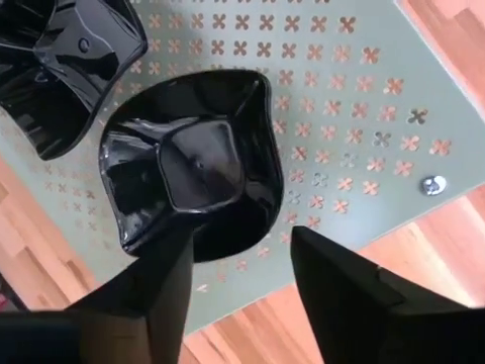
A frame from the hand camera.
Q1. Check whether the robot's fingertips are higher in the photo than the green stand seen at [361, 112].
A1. no

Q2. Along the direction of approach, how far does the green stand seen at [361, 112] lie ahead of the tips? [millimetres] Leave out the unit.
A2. 47

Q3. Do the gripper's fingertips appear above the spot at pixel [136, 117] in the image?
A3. no

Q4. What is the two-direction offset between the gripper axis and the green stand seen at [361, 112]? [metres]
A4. 0.053 to the right, 0.034 up

